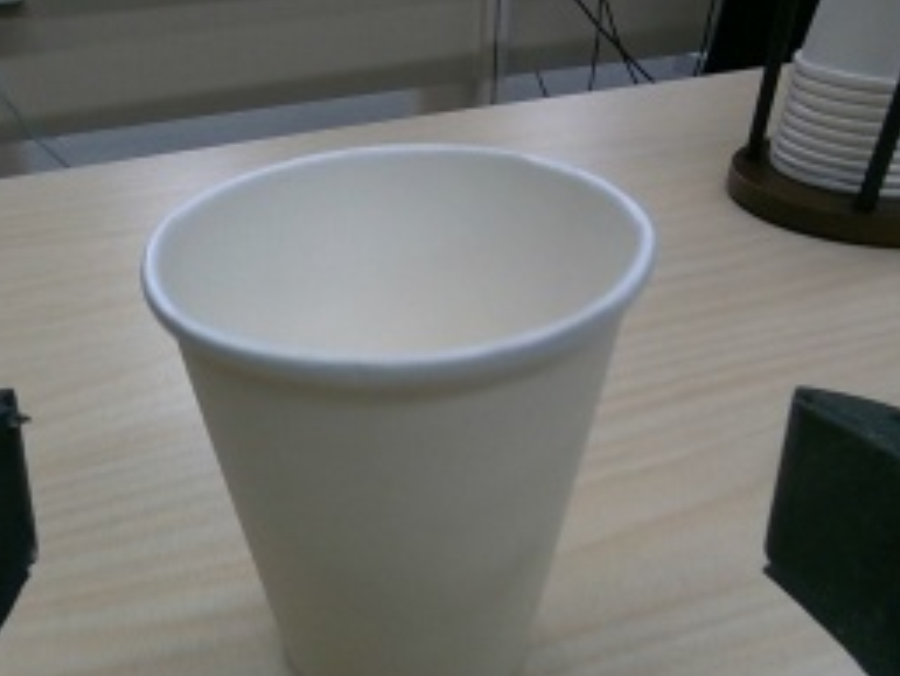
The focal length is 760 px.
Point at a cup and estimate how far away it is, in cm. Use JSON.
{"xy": [404, 464], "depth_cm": 9.8}
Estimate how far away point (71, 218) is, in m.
0.356
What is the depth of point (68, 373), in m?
0.245
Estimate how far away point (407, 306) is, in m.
0.153
